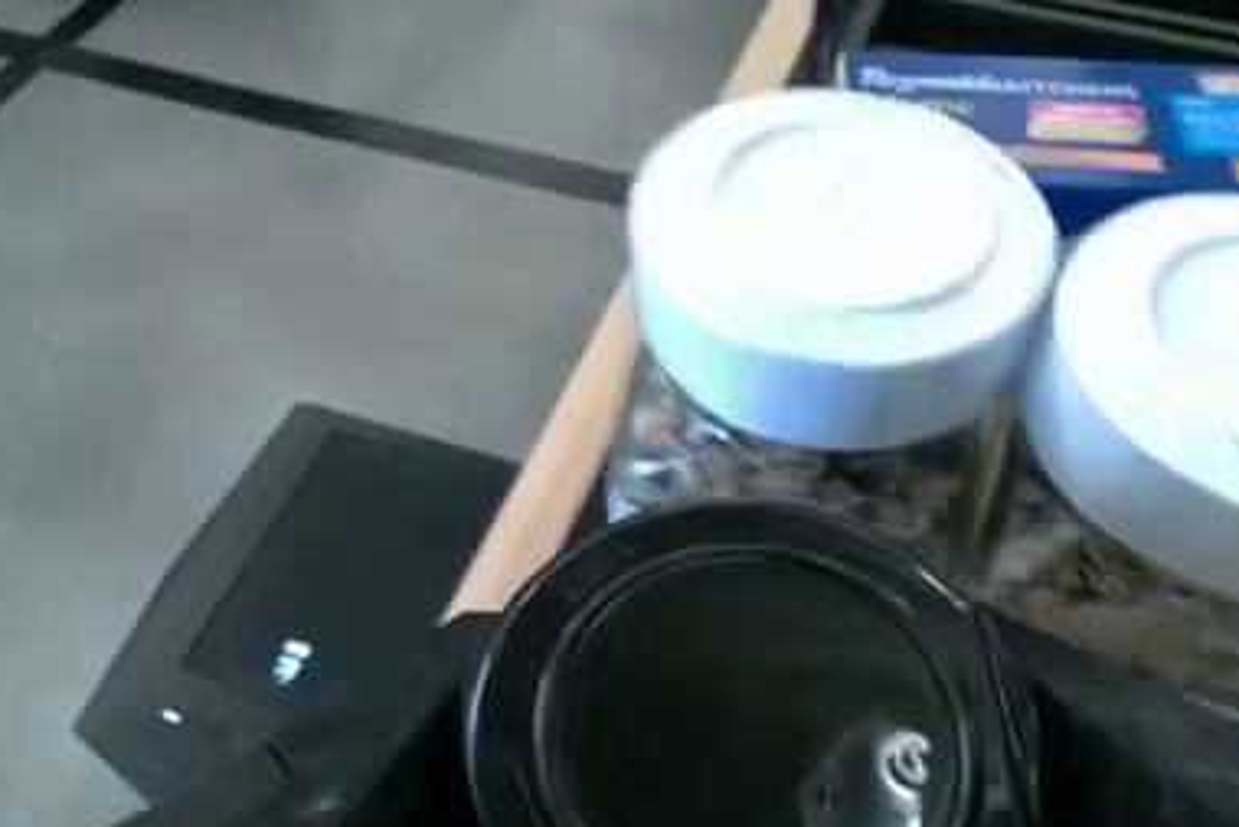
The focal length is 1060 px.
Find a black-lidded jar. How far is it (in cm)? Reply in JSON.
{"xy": [746, 750], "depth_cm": 8.1}
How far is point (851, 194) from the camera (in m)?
0.110
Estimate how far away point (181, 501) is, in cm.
124.7
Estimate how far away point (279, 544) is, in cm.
61.5
